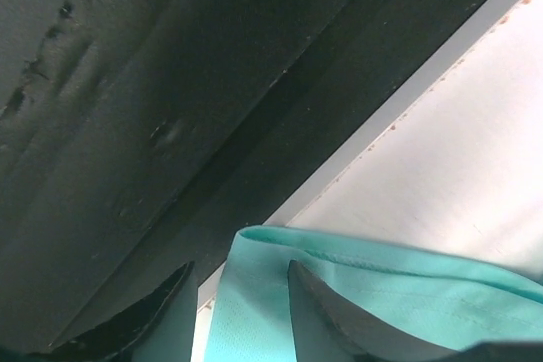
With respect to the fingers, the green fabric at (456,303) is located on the right.
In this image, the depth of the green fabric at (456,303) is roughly 165 millimetres.
